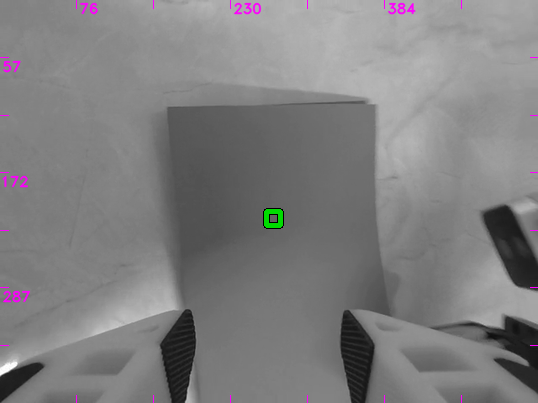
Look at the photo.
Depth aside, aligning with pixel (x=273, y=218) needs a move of 0.3 cm right and 0.9 cm up.
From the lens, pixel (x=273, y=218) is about 13.2 cm away.
